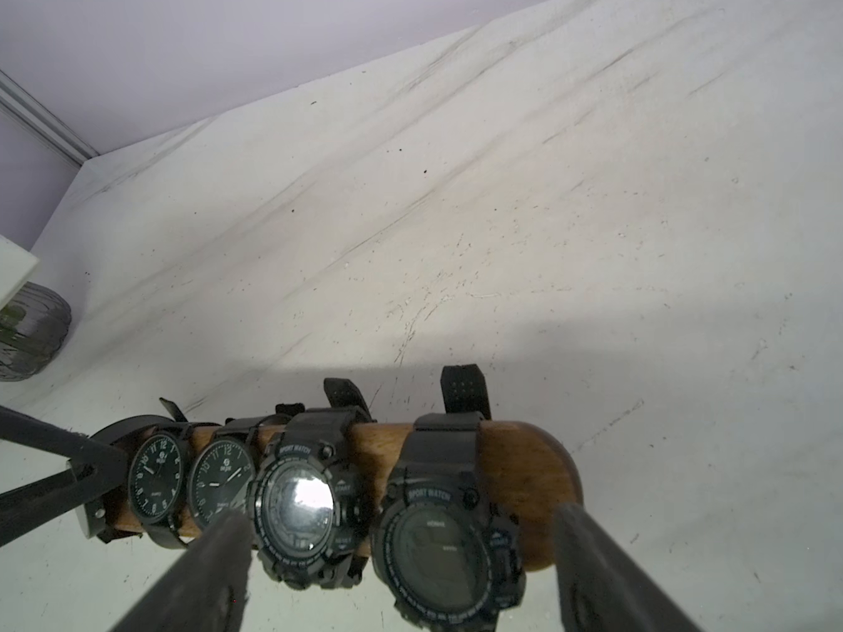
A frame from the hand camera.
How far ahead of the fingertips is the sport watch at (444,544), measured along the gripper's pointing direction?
2.1 centimeters
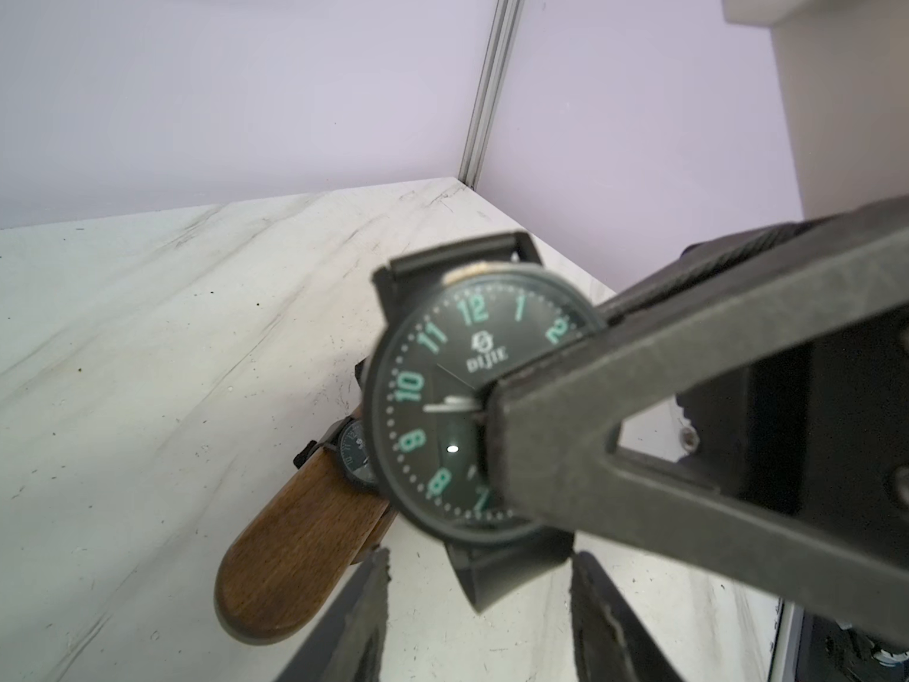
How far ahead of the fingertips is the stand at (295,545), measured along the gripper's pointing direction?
6.7 centimeters
